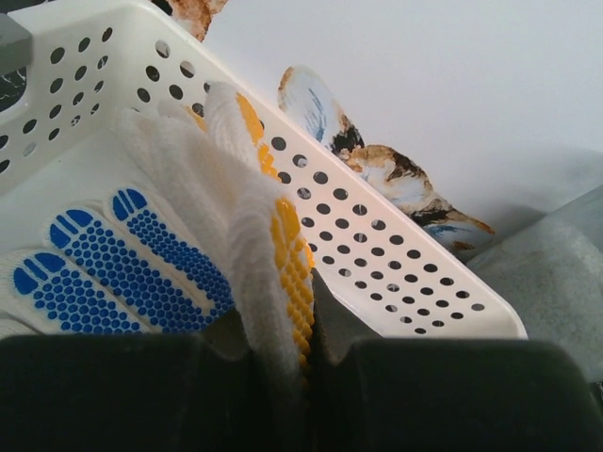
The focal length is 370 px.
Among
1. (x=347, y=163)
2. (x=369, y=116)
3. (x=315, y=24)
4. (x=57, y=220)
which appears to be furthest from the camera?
(x=347, y=163)

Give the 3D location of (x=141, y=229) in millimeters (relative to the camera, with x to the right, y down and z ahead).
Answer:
(-78, 0, 189)

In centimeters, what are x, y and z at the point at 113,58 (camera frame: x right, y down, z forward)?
(-9.1, -8.6, 18.4)

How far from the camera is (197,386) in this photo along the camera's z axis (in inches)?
1.32

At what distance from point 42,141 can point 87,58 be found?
45 millimetres

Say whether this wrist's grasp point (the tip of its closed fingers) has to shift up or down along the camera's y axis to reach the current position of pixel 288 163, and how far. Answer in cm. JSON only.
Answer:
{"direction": "up", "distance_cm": 5.5}

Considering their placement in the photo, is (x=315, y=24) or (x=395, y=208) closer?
(x=395, y=208)

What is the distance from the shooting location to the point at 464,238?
42.8cm

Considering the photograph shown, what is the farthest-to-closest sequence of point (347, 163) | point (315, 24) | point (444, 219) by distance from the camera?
point (444, 219) → point (347, 163) → point (315, 24)

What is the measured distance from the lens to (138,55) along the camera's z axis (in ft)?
0.617

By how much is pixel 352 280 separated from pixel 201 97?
149mm

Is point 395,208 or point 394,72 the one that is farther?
point 394,72

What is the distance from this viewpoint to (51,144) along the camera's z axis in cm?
18.2

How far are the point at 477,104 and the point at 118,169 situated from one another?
0.285 m

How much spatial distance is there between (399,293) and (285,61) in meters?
0.214

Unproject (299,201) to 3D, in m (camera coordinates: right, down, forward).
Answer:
(0.003, -0.017, 0.221)

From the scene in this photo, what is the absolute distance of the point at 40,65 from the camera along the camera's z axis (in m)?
0.144

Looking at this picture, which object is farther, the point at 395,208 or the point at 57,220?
the point at 395,208

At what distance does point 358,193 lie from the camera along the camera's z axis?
0.206 meters

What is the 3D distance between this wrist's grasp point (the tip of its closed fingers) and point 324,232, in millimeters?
86

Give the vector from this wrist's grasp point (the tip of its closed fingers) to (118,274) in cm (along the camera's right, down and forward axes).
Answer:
(-8.2, 0.3, 2.4)

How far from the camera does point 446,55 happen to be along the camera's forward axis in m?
0.288

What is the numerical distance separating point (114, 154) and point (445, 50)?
253mm

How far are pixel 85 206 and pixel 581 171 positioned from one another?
40.3cm

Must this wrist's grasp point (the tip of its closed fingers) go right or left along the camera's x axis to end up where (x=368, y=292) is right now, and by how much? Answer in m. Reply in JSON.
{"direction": "right", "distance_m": 0.052}

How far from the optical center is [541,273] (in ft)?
1.007

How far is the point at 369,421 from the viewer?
0.029 metres
